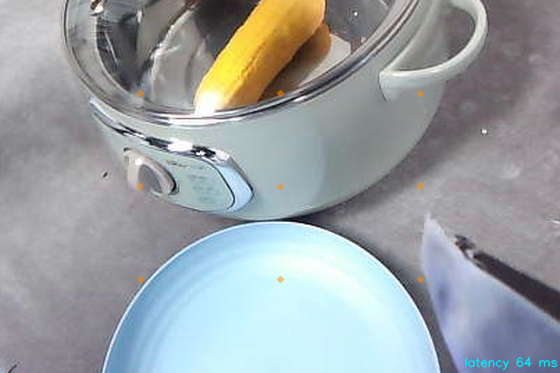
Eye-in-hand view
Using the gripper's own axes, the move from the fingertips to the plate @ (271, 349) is 36 mm right, 194 mm down and 190 mm forward.
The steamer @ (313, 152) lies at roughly 353 mm from the camera.
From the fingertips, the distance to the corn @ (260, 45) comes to 299 mm.
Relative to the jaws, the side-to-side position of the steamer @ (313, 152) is 57 mm right.
